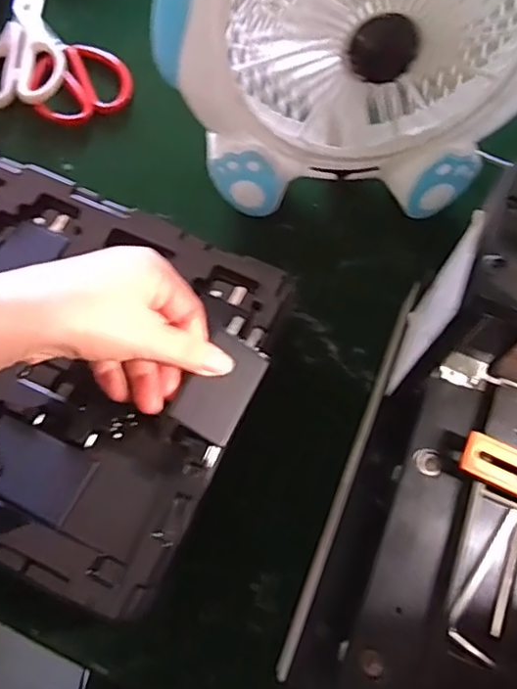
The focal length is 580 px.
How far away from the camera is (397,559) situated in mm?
264

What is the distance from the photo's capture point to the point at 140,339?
11.19 inches

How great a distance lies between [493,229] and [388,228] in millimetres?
221

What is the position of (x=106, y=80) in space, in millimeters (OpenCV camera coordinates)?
(-131, -226, 485)

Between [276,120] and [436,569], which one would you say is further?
[276,120]

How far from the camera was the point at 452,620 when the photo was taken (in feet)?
0.822

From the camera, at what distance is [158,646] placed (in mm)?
333

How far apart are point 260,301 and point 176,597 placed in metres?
0.182

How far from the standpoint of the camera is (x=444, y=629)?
249 mm

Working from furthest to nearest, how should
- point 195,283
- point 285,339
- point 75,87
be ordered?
point 75,87
point 285,339
point 195,283

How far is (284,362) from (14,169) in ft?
0.746

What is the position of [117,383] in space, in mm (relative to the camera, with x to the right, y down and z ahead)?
(-77, 21, 312)

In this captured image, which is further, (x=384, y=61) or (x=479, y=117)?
(x=479, y=117)

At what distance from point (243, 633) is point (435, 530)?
5.38 inches

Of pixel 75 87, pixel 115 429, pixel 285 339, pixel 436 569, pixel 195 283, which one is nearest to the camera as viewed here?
pixel 436 569

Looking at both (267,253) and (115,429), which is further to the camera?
(267,253)

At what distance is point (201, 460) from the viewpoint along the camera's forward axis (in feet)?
1.044

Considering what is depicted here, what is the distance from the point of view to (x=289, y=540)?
35.8 centimetres

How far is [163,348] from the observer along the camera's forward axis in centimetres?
29.5

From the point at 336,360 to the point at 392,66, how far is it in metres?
0.189

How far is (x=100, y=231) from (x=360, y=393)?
20.3cm

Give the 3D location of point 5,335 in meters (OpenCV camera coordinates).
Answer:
(-0.106, -0.004, 0.240)

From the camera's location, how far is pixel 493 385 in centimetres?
29.4
